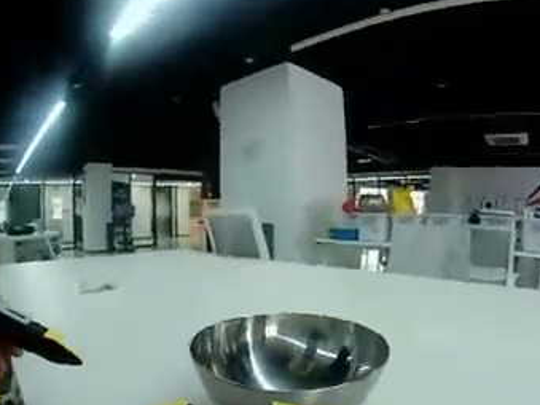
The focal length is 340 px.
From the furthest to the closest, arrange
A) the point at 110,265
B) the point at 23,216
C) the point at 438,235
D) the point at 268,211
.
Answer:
1. the point at 23,216
2. the point at 268,211
3. the point at 438,235
4. the point at 110,265

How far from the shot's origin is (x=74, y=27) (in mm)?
2464

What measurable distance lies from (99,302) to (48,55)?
3.348m

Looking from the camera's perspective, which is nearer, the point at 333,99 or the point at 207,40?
the point at 207,40

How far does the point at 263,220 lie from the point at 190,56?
1966 millimetres

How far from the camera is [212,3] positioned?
253.4 centimetres

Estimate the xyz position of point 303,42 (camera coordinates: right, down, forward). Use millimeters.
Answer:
(378, -1664, 3202)

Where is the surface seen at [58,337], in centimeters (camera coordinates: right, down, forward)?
(-21.0, 13.0, 26.7)

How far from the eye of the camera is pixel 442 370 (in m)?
0.386

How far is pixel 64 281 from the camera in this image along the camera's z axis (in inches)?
38.05

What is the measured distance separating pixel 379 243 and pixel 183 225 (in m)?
4.547

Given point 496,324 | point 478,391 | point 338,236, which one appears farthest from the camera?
point 338,236

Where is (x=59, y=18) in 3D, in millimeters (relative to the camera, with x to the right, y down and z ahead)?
(-1800, -1756, 2271)

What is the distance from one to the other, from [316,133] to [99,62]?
2.516 meters

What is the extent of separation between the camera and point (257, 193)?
11.453ft

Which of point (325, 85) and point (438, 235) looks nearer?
point (438, 235)

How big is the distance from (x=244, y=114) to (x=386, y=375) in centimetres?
351.6

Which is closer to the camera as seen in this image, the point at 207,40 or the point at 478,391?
the point at 478,391

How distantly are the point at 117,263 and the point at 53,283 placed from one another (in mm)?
498

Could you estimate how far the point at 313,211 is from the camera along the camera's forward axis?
3382 millimetres

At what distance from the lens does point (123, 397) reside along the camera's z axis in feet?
1.039

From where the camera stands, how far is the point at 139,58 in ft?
10.663

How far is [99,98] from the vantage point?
4046mm
